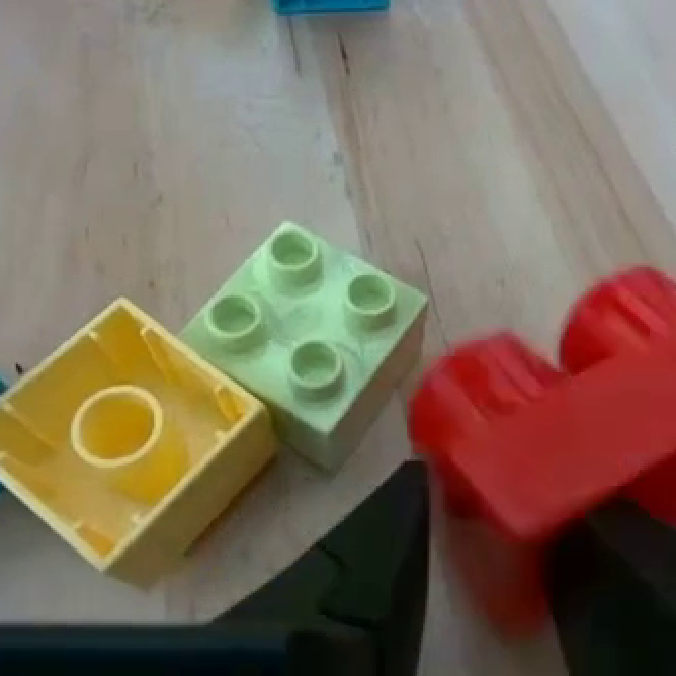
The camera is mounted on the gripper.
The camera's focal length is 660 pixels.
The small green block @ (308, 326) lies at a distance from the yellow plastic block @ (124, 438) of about 3.4 centimeters.
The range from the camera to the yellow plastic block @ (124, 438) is 10.1 centimeters.
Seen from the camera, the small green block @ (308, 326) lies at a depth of 11.0 centimeters.
